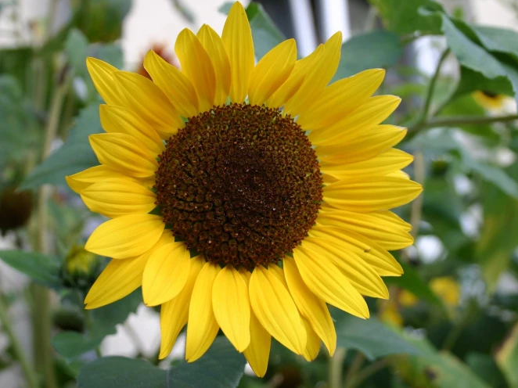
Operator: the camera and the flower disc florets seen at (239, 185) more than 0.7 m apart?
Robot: nope
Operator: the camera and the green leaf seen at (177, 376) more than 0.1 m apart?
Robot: yep
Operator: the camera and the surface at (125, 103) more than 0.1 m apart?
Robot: yep
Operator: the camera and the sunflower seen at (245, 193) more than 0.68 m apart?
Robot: nope
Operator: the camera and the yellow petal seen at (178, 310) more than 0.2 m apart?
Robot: yep
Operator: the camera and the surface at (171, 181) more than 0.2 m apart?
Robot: yep
